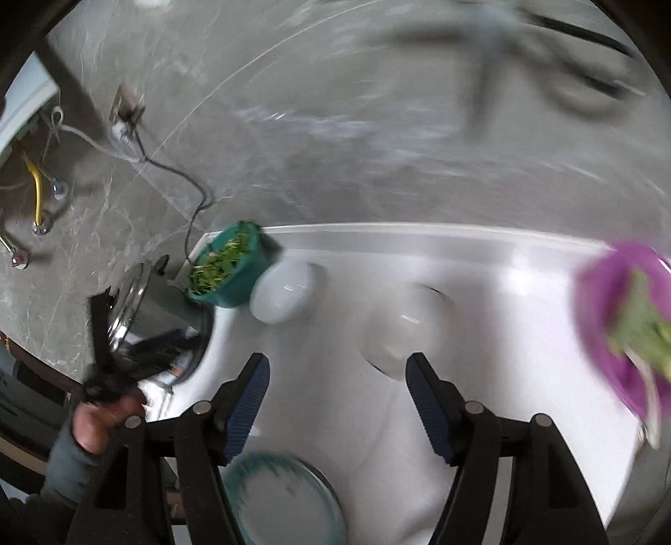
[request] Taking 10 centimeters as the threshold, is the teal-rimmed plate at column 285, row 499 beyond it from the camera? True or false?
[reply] True.
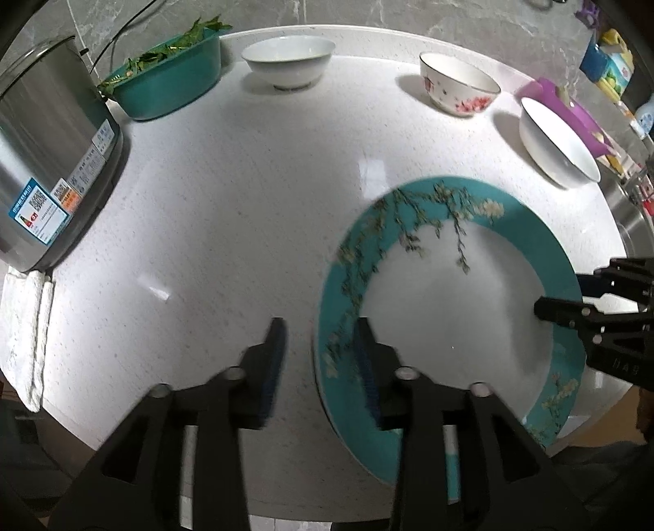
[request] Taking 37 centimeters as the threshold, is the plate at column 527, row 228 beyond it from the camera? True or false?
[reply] False.
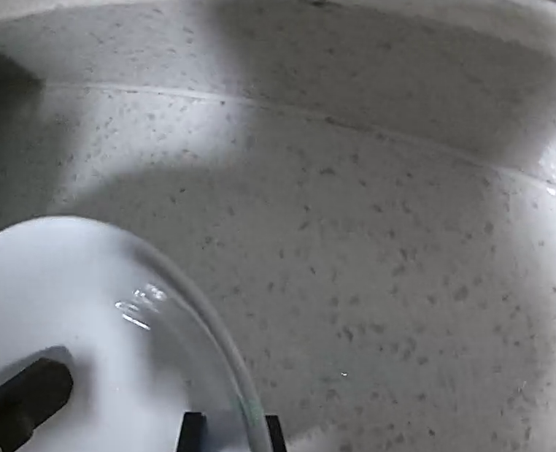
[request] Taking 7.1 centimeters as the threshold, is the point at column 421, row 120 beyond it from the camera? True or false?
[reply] True.
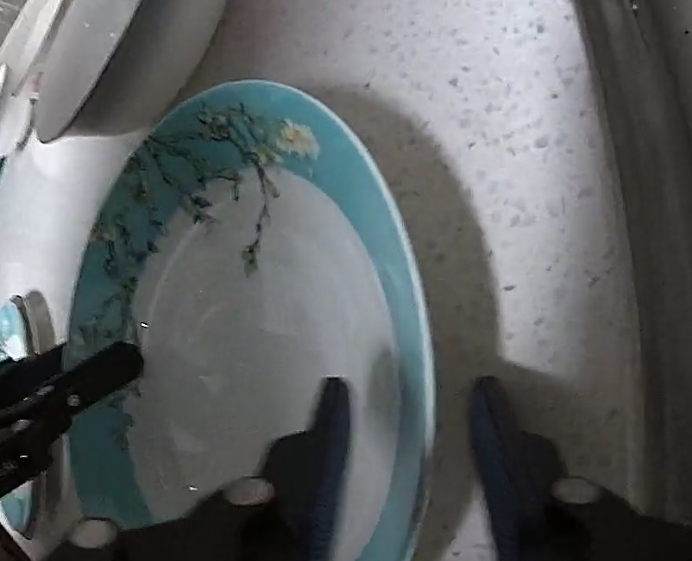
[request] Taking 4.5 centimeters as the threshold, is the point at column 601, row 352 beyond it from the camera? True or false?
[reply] True.
